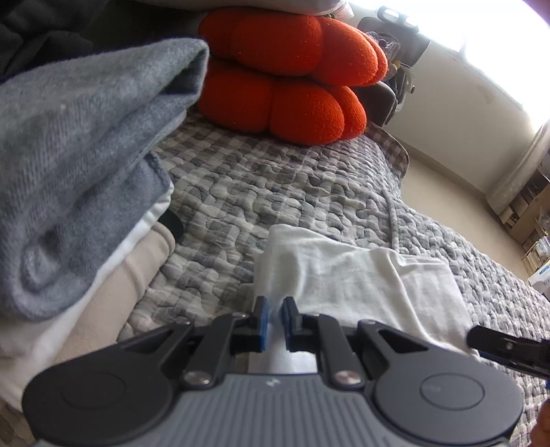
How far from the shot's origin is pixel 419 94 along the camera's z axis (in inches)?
62.14

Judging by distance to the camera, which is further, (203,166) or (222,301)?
(203,166)

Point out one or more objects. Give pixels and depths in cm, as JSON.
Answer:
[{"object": "white garment", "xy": [358, 275], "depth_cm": 18.5}, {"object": "orange cushion", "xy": [289, 83], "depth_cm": 34.0}, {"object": "quilted bedspread", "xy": [275, 186], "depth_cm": 28.7}]

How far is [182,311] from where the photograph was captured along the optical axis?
0.167 meters

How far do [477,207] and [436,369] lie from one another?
7.932 feet

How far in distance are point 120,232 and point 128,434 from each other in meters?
0.079

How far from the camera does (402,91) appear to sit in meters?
1.188

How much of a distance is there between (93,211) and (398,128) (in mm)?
2300

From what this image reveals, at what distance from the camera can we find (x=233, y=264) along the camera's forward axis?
204 millimetres

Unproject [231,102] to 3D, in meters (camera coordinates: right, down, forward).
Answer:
(-0.060, -0.203, 0.331)

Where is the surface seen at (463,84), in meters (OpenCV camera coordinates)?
(1.572, -1.300, 1.358)

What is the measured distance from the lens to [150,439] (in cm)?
3.7

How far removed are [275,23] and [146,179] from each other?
0.326m

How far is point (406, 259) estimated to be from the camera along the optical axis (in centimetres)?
20.2

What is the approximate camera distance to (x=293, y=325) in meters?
0.105

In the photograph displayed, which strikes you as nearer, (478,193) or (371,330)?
(371,330)

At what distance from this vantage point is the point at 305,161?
353mm

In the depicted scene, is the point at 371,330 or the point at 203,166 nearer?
the point at 371,330
